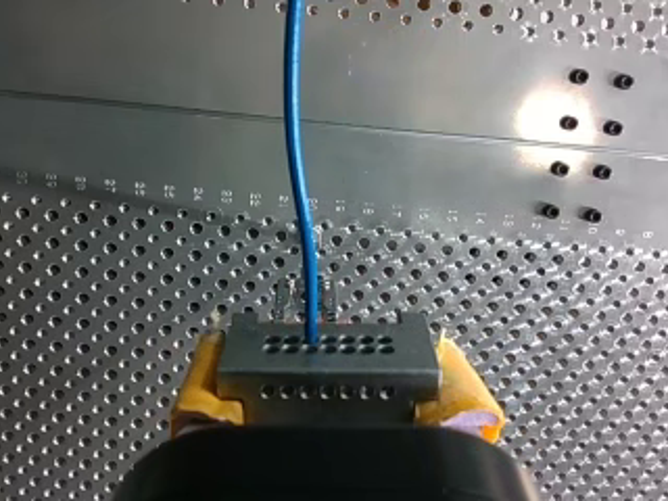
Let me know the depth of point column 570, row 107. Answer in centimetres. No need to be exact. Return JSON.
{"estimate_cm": 43}

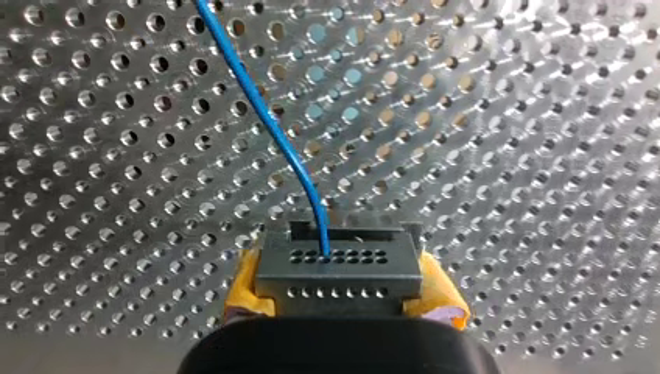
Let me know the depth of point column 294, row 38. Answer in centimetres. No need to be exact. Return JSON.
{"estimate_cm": 24}

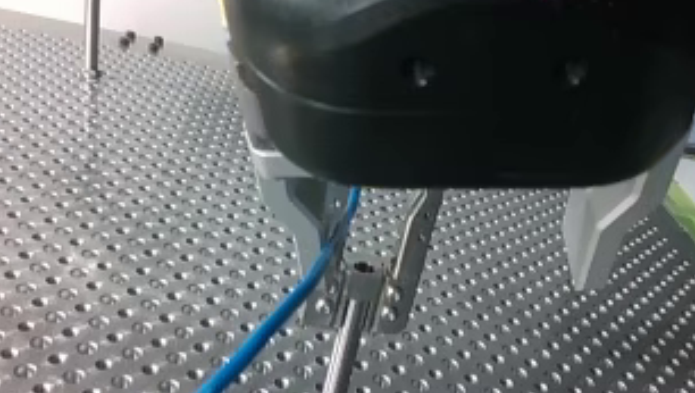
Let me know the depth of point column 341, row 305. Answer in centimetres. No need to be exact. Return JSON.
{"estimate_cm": 20}

